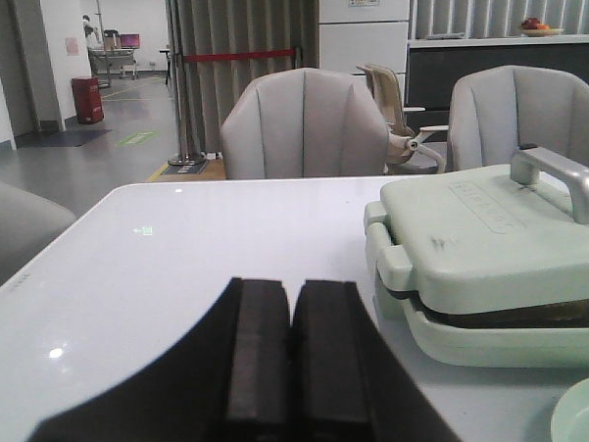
1. Looking at this photo, is the spot at [520, 256] or the spot at [329, 343] farther from where the picture was taken?
[A] the spot at [520, 256]
[B] the spot at [329, 343]
[A] the spot at [520, 256]
2. how far away is the spot at [267, 165] from the camera in this shot
[A] 122.3 in
[B] 28.2 in
[C] 13.6 in
[D] 58.8 in
[D] 58.8 in
3. Which one is less deep in the scene, the spot at [351, 366] or the spot at [583, 359]?
[A] the spot at [583, 359]
[B] the spot at [351, 366]
[B] the spot at [351, 366]
4. please estimate depth for the spot at [22, 338]
[A] 29.0 in
[B] 45.6 in
[C] 18.4 in
[C] 18.4 in
5. Say the depth of the spot at [550, 134].
[A] 26.1 in
[B] 52.5 in
[B] 52.5 in
